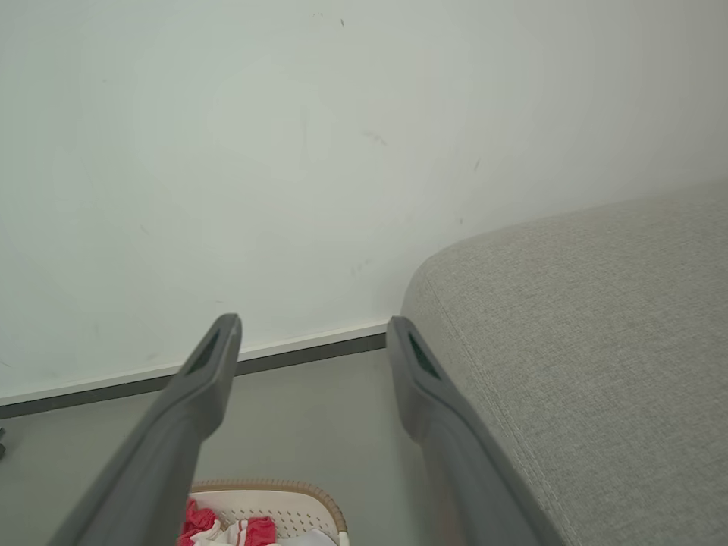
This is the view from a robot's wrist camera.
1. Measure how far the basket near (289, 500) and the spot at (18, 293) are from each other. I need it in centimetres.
68.7 centimetres.
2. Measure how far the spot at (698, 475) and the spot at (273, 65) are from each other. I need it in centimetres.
62.2 centimetres.
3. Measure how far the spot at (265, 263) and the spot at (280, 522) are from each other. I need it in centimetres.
43.3 centimetres.
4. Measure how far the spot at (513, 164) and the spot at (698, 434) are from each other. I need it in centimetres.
54.6 centimetres.
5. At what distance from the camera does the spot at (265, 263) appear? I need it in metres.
0.691 metres.
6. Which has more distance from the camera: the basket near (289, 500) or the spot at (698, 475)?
The basket near (289, 500).
